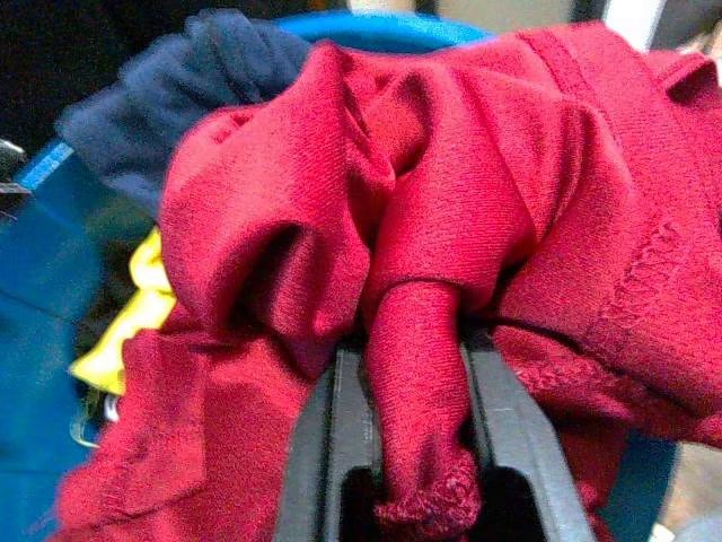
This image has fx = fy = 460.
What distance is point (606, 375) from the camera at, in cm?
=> Maybe 8.5 centimeters.
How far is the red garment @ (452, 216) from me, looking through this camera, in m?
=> That's 0.081 meters.
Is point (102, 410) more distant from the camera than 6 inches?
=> Yes.
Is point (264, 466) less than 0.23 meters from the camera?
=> Yes.
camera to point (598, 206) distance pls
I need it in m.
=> It's roughly 0.091 meters from the lens.
